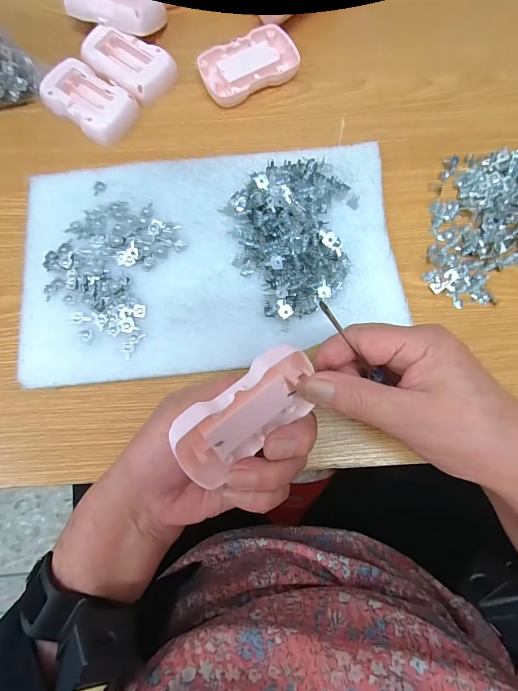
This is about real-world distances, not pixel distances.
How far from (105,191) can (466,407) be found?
31.6 centimetres

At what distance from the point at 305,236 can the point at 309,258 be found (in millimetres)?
18

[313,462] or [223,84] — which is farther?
[223,84]

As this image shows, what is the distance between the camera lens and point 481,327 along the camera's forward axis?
0.287 metres

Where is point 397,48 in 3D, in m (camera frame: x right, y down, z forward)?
(0.136, -0.290, 0.345)

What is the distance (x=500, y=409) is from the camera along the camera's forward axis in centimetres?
17.5

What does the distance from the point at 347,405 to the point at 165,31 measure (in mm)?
409

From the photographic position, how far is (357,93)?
0.338m

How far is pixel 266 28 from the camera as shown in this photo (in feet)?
1.094

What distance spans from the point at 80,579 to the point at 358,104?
1.448 ft

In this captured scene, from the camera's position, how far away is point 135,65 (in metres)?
0.333

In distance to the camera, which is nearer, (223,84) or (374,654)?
(374,654)

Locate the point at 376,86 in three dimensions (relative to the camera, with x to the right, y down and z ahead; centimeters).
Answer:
(11.3, -24.9, 33.8)

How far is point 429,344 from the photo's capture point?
0.619ft

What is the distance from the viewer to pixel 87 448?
0.271m

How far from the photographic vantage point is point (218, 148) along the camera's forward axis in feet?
1.057

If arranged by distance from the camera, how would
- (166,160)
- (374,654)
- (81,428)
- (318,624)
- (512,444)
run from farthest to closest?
(166,160) → (81,428) → (318,624) → (374,654) → (512,444)

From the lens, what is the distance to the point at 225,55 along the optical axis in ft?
1.079

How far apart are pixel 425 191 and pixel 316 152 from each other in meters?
0.102

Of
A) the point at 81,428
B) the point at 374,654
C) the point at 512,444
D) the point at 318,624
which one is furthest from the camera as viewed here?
the point at 81,428

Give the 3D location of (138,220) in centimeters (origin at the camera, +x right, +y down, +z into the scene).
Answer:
(-10.2, -10.6, 29.9)

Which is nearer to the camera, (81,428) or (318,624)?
(318,624)

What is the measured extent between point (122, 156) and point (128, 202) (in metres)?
0.057
